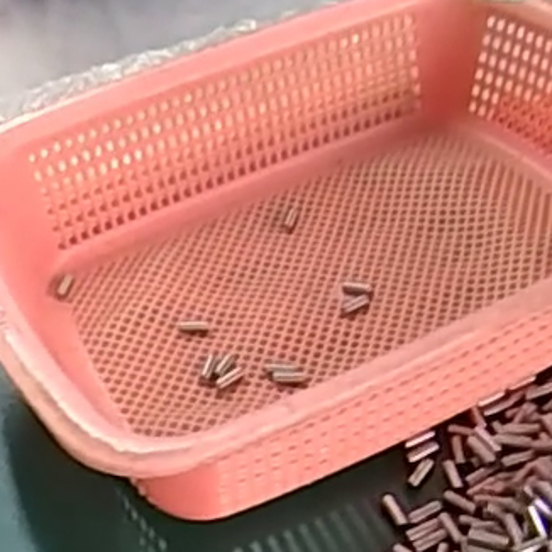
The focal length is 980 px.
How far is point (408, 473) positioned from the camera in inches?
14.15

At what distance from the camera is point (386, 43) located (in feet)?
1.630

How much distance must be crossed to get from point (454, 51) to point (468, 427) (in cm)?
21.9

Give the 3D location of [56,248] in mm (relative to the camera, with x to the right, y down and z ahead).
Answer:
(-102, -13, 454)

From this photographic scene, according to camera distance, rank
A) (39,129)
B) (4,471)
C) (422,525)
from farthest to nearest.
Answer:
(39,129)
(4,471)
(422,525)

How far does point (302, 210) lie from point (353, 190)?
0.028 metres

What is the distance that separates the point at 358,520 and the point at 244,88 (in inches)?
8.67

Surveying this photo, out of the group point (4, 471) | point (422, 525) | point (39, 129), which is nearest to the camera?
point (422, 525)

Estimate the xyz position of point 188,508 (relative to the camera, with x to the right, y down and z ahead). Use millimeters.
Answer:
(-31, 82, 337)

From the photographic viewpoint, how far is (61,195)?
449mm

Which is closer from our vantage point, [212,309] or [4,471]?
[4,471]

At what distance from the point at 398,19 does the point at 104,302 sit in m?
0.203

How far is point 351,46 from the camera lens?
1.606 ft

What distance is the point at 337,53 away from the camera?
1.597 ft

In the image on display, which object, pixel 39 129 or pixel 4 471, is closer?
pixel 4 471

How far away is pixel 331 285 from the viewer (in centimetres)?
44.3

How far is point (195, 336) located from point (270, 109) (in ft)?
0.419

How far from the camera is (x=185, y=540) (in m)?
0.357

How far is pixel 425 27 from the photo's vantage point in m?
0.500

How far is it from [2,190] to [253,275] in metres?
0.118

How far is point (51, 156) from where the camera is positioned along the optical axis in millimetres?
439

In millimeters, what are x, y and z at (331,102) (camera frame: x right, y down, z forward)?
(28, -87, 499)
